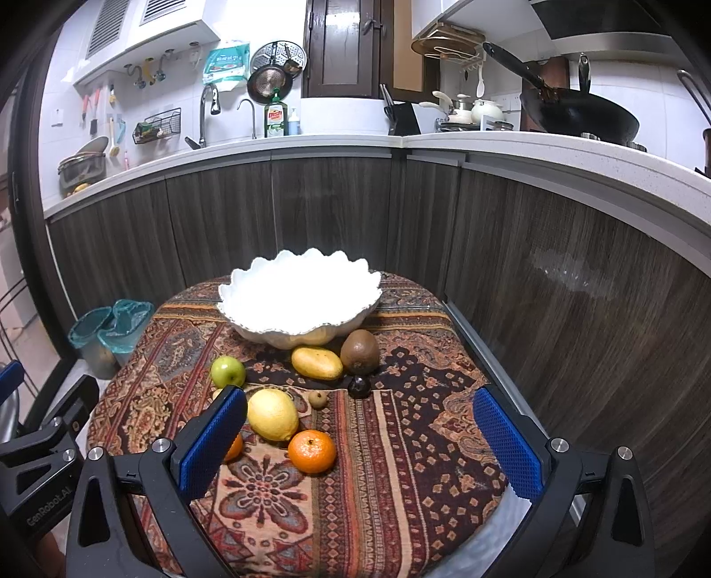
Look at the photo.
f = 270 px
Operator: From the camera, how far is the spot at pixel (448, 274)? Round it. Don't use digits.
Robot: Sixty-three centimetres.
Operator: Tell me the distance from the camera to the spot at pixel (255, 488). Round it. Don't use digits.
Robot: Twenty-two centimetres.
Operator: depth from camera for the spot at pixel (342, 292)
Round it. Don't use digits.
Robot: Fifty-three centimetres.
